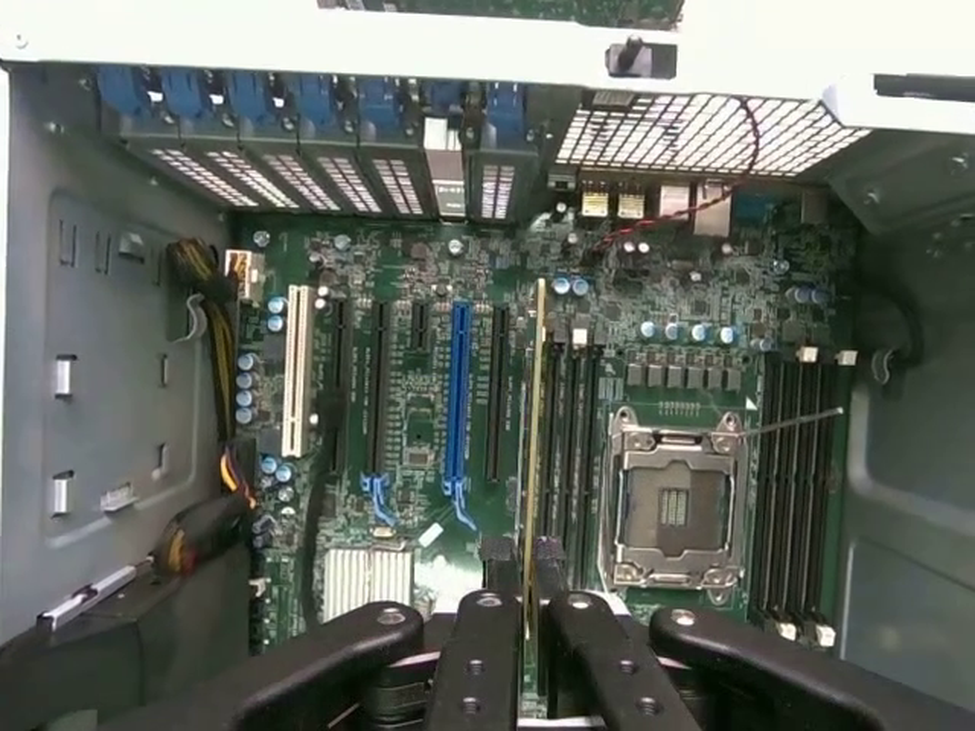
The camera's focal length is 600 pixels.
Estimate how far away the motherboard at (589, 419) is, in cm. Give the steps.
Real size ~ 32.0 cm
Edges: (236, 419), (843, 419)
Size in the image = 843 - 236 = 607 px
Distance from the camera = focal length * real size / size in the image = 600 * 32.0 / 607 = 31.6 cm
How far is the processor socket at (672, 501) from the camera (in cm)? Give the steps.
Real size ~ 8.5 cm
Edges: (669, 588), (676, 428)
Size in the image = sqrt((676 - 669)**2 + (588 - 428)**2) = 160 px
Distance from the camera = focal length * real size / size in the image = 600 * 8.5 / 160 = 31.9 cm
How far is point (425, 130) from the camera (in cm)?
20.4
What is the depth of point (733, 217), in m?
0.311
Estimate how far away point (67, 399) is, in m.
0.195
